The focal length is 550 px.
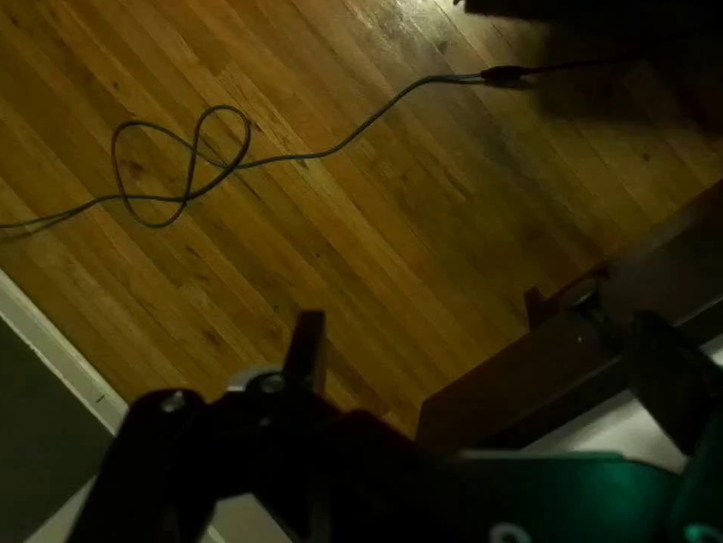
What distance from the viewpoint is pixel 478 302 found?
1.413 m

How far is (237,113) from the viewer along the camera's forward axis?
55.12 inches

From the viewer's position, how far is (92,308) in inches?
65.56

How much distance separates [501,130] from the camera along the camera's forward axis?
4.201ft

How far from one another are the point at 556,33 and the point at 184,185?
0.984 metres

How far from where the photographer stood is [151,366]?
1.684m

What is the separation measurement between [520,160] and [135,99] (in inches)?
38.98

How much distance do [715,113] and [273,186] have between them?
102.4 cm

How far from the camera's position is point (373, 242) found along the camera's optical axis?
1422 millimetres

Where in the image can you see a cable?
(303, 157)

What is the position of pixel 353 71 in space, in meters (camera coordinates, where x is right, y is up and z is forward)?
(-0.019, 0.473, 1.309)

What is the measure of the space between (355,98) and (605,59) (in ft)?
1.843

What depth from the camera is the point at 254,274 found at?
1519mm

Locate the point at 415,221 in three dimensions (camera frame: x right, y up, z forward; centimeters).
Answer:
(13.5, 12.6, 138.4)

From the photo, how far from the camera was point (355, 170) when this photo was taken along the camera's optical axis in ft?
4.512
